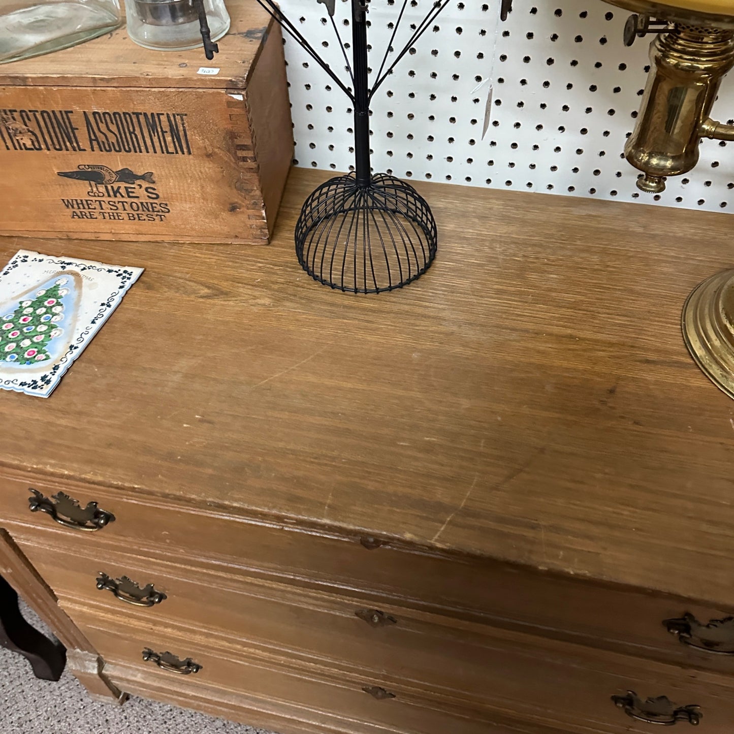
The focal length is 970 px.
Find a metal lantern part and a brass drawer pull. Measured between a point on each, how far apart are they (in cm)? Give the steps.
Metal lantern part: pixel (364, 235), depth ≈ 113.7 cm
Brass drawer pull: pixel (69, 511), depth ≈ 104.5 cm
Difference in the image plane ≈ 44.2 cm
Depth difference = 113.7 - 104.5 = 9.2 cm
Total distance = √(difference in the image plane² + depth difference²) = √(44.2² + 9.2²) = 45.1 cm
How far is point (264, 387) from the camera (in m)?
0.999
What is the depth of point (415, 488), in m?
0.921
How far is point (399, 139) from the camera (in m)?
1.213
